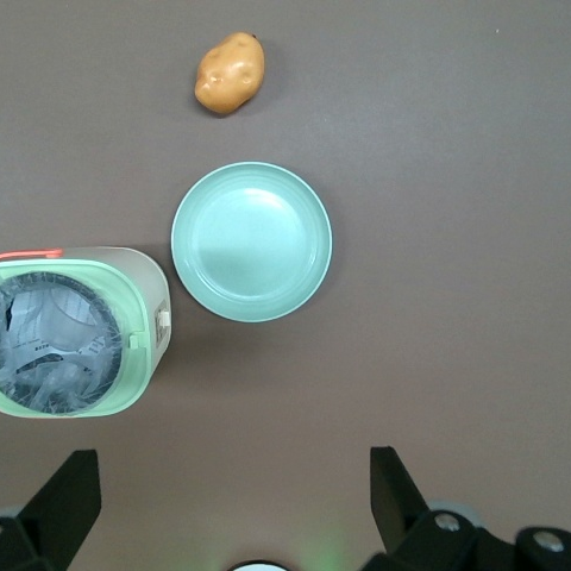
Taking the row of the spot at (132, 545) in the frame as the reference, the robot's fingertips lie above it.
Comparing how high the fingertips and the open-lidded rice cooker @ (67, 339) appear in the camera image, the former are lower.
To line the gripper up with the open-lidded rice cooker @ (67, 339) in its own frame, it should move 18.9 centimetres left and 3.7 centimetres down.
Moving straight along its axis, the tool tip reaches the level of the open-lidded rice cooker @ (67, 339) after 29.0 centimetres.
